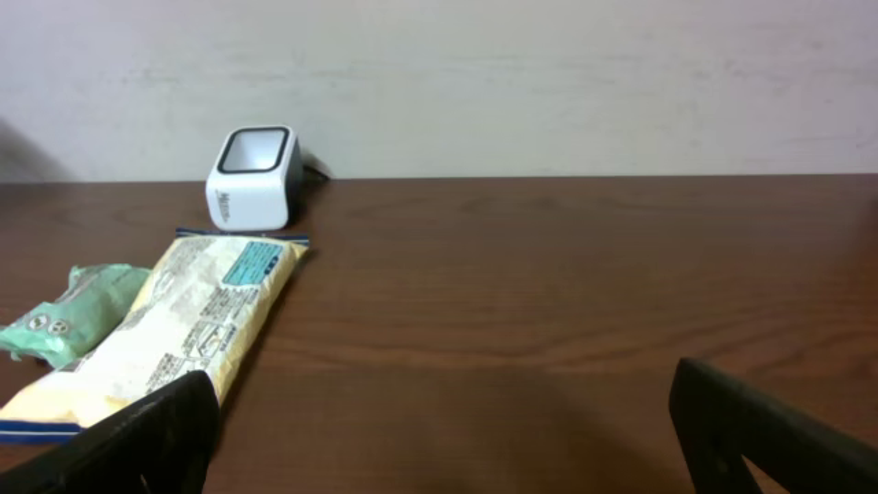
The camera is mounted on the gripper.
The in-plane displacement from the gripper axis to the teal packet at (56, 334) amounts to 27.5 cm to the left and 12.0 cm down.
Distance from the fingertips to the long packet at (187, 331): 28.7 cm.
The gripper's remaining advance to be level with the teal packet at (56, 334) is 19.0 cm.
